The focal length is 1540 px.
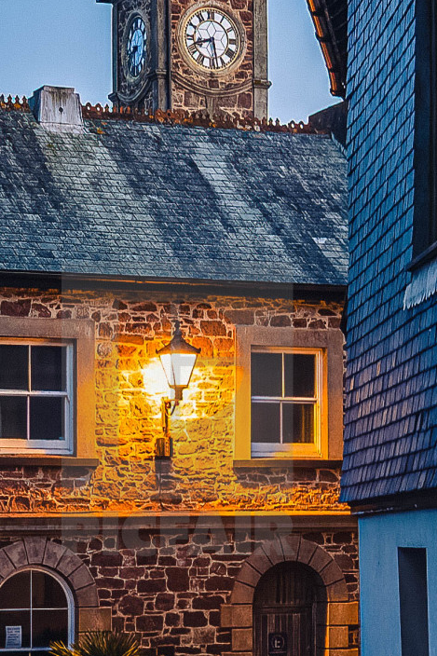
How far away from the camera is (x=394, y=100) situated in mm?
9991

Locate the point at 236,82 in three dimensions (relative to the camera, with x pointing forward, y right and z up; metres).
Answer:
(40.96, 0.46, 6.50)

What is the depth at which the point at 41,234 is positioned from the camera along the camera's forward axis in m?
19.9

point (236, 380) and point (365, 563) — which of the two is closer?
point (365, 563)

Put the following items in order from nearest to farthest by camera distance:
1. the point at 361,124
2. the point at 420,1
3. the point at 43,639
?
the point at 420,1 < the point at 361,124 < the point at 43,639

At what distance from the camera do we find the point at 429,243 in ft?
30.1

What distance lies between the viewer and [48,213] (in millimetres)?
20377

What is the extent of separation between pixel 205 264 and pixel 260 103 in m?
22.1

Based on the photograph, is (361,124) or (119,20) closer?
(361,124)

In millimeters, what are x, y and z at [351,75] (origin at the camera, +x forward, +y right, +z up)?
(11450, 983, 1867)

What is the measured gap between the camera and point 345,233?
22.0 meters

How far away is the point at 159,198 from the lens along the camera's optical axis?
21.5 meters

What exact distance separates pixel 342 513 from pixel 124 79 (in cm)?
2443

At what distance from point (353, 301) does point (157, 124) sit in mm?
12335

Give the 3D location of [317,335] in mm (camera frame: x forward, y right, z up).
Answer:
(20858, 1333, -108)

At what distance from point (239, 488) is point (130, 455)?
1580 millimetres

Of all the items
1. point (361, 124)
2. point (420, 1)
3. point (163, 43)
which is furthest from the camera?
point (163, 43)

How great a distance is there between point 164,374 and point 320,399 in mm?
2356

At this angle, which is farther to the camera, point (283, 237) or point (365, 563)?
point (283, 237)

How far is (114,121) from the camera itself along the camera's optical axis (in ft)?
75.0

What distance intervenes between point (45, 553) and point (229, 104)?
78.6 feet

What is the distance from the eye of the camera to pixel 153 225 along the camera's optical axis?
2082 centimetres

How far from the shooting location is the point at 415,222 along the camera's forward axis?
9.18 metres
